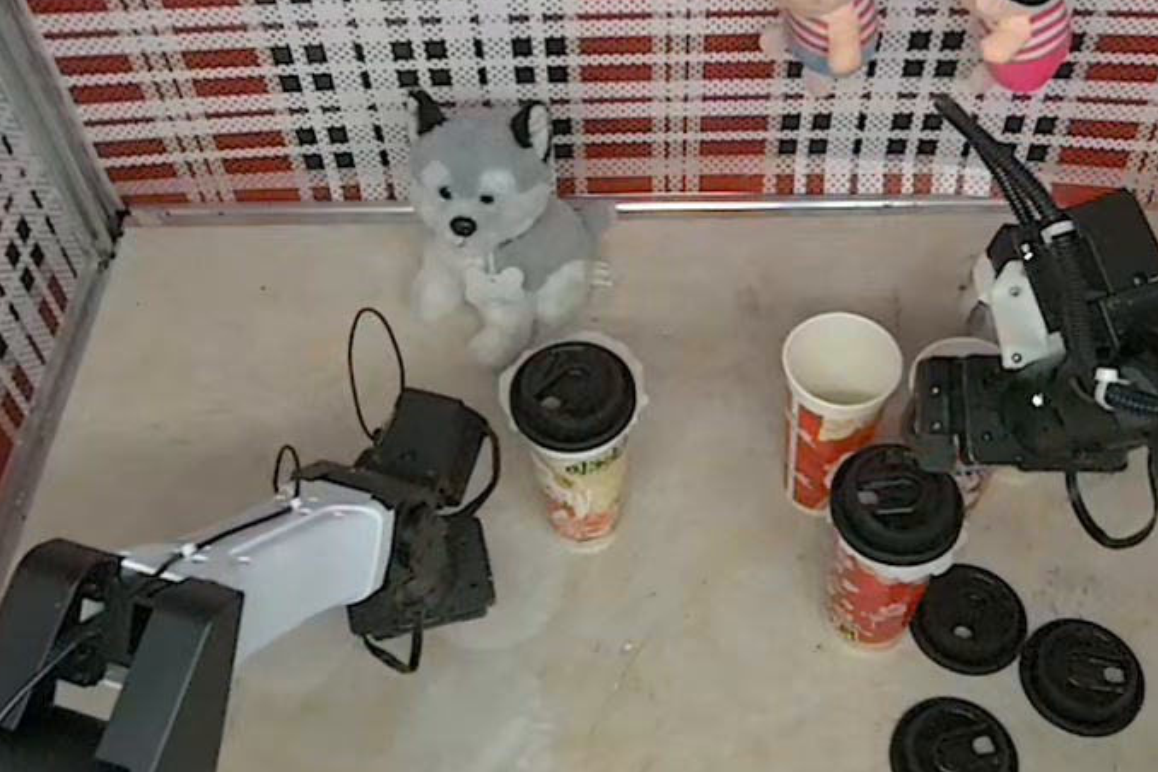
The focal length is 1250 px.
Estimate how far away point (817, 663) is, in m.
0.936
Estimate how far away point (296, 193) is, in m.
1.285
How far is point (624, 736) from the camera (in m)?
0.902
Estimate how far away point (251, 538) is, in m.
0.587
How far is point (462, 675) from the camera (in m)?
0.936
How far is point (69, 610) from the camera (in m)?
0.500
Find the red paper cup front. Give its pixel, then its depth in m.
(873, 614), 0.875 m
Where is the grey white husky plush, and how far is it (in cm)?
(504, 248), 104.0 cm
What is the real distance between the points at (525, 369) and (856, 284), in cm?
41.5
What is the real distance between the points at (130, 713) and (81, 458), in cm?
65.3
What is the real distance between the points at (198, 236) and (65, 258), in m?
0.127
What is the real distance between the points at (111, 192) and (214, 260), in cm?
13.8
